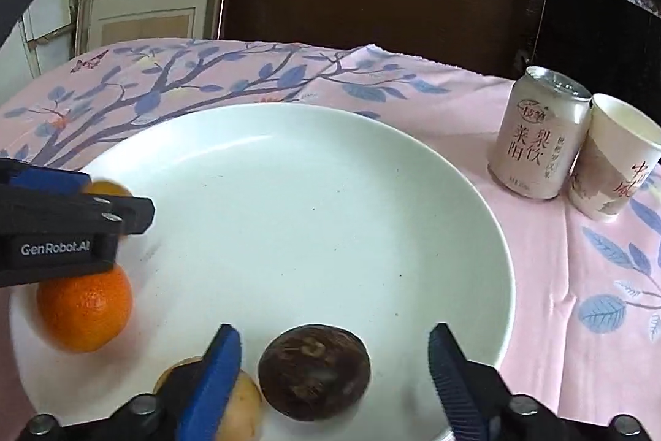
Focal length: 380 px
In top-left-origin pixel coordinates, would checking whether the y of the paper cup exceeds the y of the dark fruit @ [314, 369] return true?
no
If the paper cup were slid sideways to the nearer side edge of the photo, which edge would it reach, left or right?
right
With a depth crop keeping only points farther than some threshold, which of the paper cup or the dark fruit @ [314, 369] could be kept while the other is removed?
the paper cup
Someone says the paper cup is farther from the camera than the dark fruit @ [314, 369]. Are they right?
yes
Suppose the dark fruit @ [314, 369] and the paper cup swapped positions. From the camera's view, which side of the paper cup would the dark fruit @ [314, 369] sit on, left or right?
right
